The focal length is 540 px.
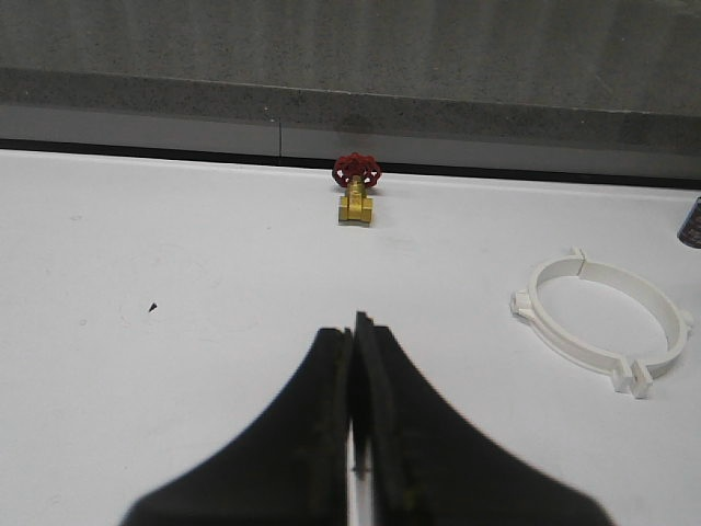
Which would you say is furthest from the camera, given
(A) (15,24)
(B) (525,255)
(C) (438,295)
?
(A) (15,24)

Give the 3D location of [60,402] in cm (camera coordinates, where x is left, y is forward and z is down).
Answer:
(19.7, 36.7, 11.1)

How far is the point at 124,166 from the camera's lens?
1.962 feet

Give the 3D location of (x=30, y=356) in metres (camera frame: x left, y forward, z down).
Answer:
(0.234, 0.394, 0.086)

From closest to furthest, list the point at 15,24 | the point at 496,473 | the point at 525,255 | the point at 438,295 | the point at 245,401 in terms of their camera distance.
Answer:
the point at 496,473
the point at 245,401
the point at 438,295
the point at 525,255
the point at 15,24

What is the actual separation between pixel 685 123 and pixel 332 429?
25.45 inches

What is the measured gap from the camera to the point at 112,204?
0.542 meters

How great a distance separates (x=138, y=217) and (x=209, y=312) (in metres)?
0.152

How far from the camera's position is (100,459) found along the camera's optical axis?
33.8 centimetres

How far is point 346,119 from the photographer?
58.7cm

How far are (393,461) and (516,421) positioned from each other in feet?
1.137

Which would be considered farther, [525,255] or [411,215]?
[411,215]

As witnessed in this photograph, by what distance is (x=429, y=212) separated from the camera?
575mm

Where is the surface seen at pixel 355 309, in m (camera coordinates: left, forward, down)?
(-0.003, 0.456, 0.060)

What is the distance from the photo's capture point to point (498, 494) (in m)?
0.061

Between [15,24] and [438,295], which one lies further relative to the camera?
[15,24]

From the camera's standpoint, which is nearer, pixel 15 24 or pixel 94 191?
pixel 94 191

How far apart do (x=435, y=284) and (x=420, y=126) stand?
0.194m

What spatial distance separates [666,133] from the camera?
59.8cm

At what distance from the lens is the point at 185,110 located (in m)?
0.577

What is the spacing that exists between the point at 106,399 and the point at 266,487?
0.357 meters

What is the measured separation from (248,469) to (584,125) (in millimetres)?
609

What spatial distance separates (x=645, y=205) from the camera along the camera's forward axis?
0.612 meters
